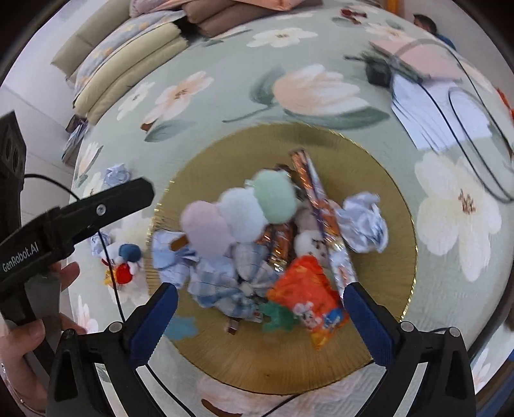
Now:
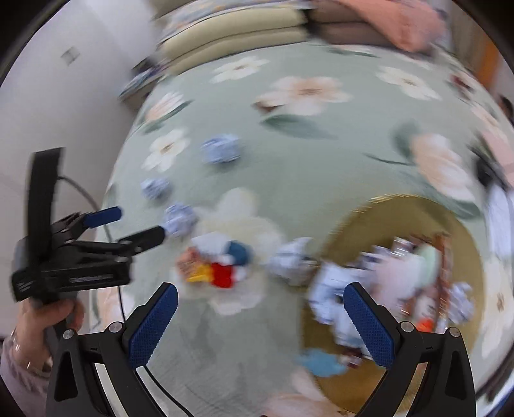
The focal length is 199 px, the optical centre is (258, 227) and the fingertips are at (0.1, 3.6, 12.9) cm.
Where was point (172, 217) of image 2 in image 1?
[95, 241]
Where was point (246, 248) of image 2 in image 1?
[133, 246]
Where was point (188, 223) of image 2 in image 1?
[106, 244]
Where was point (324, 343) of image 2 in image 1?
[186, 308]
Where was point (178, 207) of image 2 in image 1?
[97, 234]
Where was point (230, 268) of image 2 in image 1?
[126, 265]
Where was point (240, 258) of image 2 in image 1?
[129, 255]
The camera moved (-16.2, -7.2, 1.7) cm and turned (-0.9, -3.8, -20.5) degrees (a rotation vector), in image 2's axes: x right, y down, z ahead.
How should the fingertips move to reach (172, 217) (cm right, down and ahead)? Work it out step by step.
In image 1: (95, 241)
Lens distortion: too large to triangulate
Depth ≈ 30.2 cm
Right of the camera ≈ -14.0 cm
Down from the camera ≈ -1.7 cm
From the fingertips = (right, down, depth) − fingertips = (-14.0, -1.7, 30.2) − (0.1, 3.6, 12.9) = (-14.1, -5.3, 17.3) cm
Is that point where the fingertips would close? no
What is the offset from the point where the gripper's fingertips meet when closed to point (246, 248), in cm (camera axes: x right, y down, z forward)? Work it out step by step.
In image 1: (133, 246)
Lens distortion: too large to triangulate
Depth ≈ 27.3 cm
Right of the camera = (x − centre x) × depth ÷ focal length = (246 − 258) × 27.3 ÷ 199 = -1.6 cm
Down from the camera = (y − centre y) × depth ÷ focal length = (248 − 227) × 27.3 ÷ 199 = 2.9 cm
From the fingertips = (right, down, depth) − fingertips = (-1.6, 2.9, 27.3) − (0.1, 3.6, 12.9) = (-1.7, -0.7, 14.4) cm
Is that point where the fingertips would close? no
